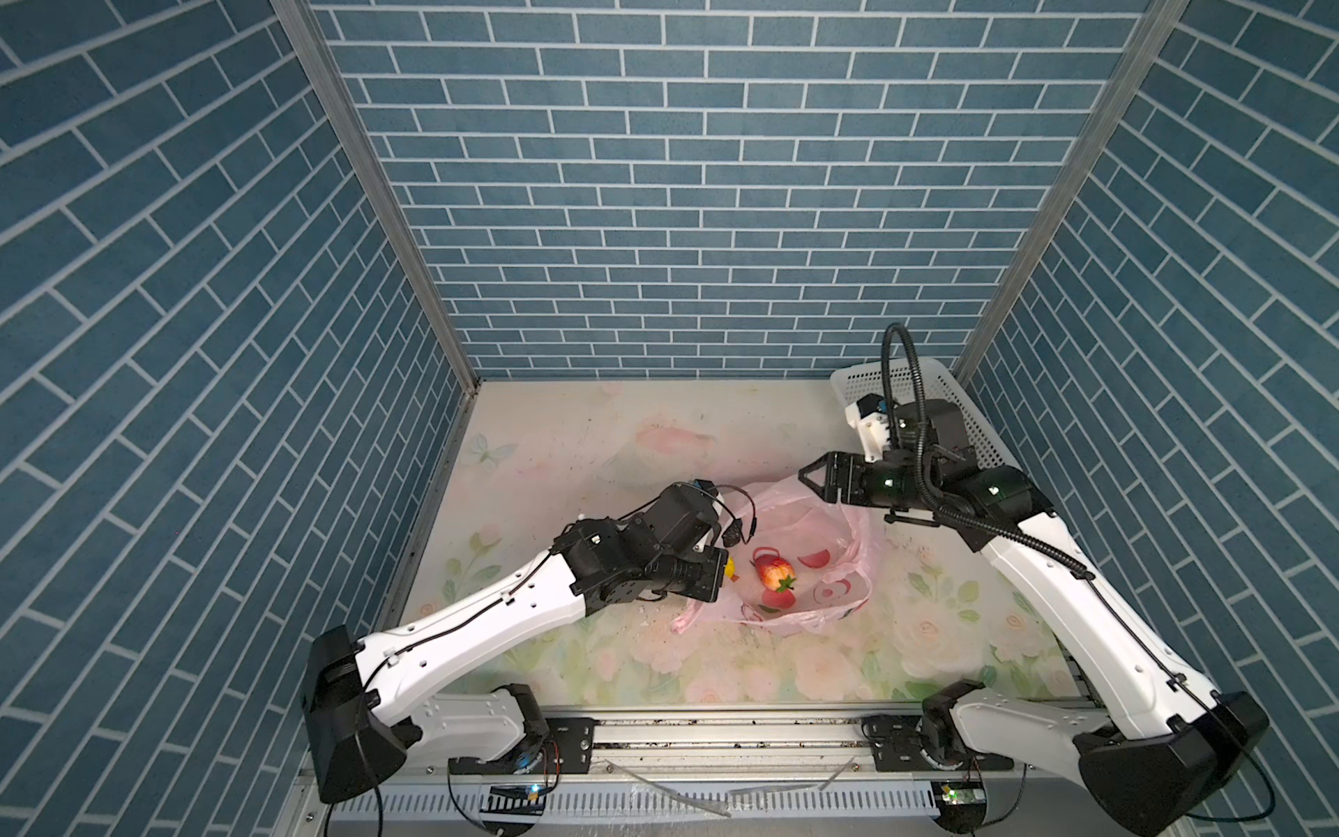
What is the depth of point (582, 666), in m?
0.83
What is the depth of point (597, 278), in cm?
106.8
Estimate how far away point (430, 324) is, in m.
1.11
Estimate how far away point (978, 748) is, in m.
0.62
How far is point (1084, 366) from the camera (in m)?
0.88
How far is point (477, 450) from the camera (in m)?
1.11
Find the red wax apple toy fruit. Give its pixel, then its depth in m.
(775, 573), 0.882 m
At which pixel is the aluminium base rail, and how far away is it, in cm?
(736, 744), 76.5 cm
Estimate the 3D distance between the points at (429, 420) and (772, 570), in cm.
78.6
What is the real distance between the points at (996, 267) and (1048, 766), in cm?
89.4
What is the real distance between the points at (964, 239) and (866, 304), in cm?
21.6
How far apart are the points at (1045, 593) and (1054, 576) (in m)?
0.02
